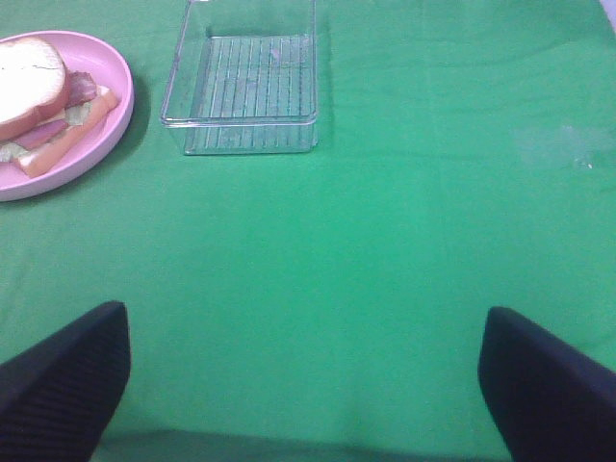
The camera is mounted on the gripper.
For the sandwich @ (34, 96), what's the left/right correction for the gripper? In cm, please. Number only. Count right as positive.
-22.9

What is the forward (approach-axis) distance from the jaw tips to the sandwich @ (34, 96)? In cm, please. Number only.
33.0

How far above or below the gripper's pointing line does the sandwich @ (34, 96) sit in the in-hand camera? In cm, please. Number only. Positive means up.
+1.7

